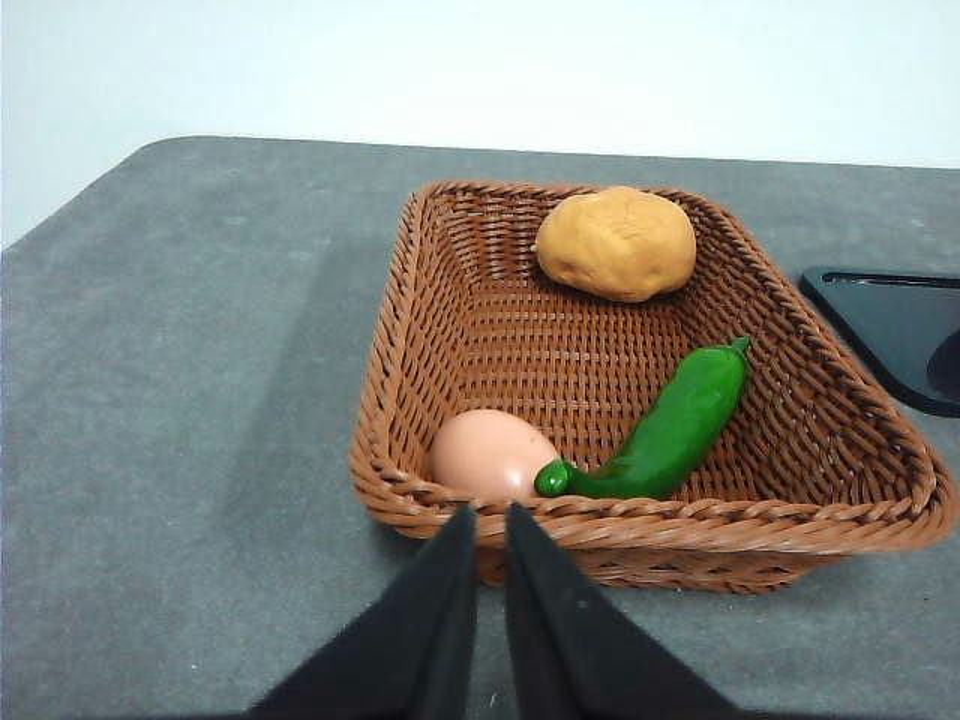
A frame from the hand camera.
1. To reach the green pepper, which way would the egg need to slide across the image, right or left?
right
2. i need to know: does the orange-yellow fruit at (615,242) go farther from the camera or closer to the camera when it's moved to the egg?
closer
3. In camera terms, the target is the green pepper at (668,429): what left/right, up/down and forward/back move should the orange-yellow fruit at (615,242) make to get there? [inches] Roughly is fine.
0 inches right, 4 inches down, 4 inches back
4. Is the orange-yellow fruit at (615,242) narrow enough to fit between gripper fingers that open to 5 inches?
yes
5. Say whether the egg appears up or down from the orange-yellow fruit at (615,242) in the image.
down
